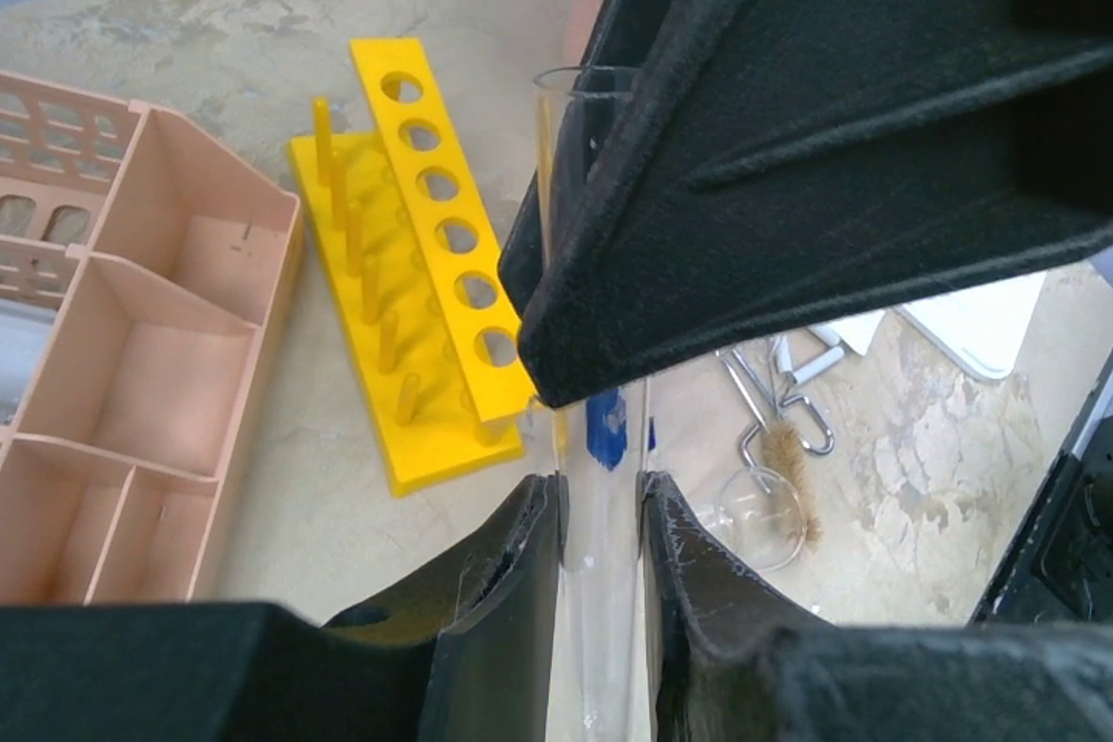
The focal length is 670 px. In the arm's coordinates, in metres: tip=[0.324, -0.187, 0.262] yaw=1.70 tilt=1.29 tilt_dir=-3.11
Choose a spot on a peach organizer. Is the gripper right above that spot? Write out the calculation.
Peach organizer: at (138, 238)
Where the gripper would land: (602, 489)
Offset right in the picture ≈ -0.183 m
Offset up in the picture ≈ 0.156 m
Picture right, in the arm's axes = (cos(yaw), sin(yaw)) = (cos(1.70), sin(1.70)) = (-0.129, 0.992)
Picture up, in the arm's axes = (-sin(yaw), cos(yaw)) = (-0.992, -0.129)
Move = offset right × picture right + offset up × picture up = -0.183 × (-0.129, 0.992) + 0.156 × (-0.992, -0.129) = (-0.131, -0.202) m
Goal = tip + move = (0.324, -0.187) + (-0.131, -0.202) = (0.193, -0.389) m
Length of the move = √((-0.131)² + (-0.202)²) = 0.241 m
Lined up (within 0.02 m)? 0.241 ≥ 0.02, so no
